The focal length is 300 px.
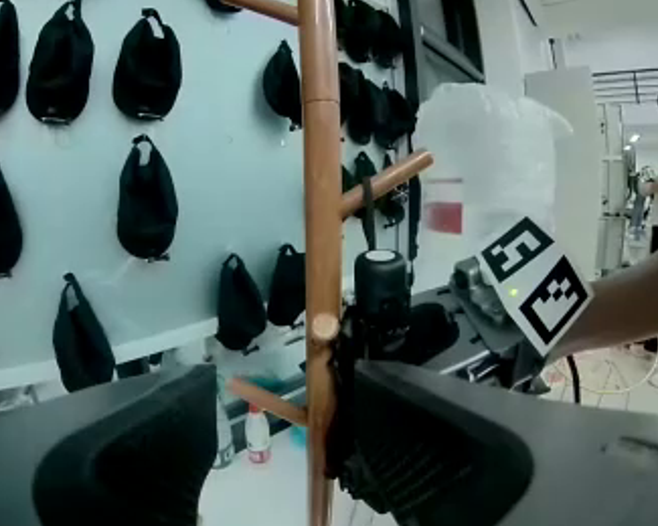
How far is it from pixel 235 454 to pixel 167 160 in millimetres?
827

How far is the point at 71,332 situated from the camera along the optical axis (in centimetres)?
50.6

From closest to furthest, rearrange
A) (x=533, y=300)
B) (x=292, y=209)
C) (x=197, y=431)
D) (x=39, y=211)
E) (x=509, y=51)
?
(x=197, y=431) → (x=533, y=300) → (x=39, y=211) → (x=292, y=209) → (x=509, y=51)

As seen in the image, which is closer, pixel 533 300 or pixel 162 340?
pixel 533 300

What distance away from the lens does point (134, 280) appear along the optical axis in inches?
24.95

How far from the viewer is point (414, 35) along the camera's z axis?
1083 mm

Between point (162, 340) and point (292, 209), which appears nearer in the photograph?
point (162, 340)

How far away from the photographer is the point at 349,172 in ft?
3.238

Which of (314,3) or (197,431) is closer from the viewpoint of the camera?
(197,431)

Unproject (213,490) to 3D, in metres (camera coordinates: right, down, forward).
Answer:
(-0.274, 0.598, 0.680)

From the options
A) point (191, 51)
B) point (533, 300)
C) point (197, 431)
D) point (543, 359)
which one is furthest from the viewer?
point (191, 51)

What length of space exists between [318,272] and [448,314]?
0.126m

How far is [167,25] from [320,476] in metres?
0.927

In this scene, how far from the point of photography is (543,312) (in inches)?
8.07

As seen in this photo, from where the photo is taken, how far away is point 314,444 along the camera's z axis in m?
0.298

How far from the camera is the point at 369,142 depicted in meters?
1.107

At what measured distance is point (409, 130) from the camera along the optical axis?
1.164 meters

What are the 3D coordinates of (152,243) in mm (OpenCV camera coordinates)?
(-388, -34, 610)

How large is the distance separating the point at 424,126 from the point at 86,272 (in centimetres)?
78.1

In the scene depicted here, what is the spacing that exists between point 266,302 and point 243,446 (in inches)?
17.11

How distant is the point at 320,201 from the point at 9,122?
0.677 metres

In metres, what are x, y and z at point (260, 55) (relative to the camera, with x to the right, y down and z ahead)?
(-0.188, -0.595, 0.738)

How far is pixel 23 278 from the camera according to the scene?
46.1cm
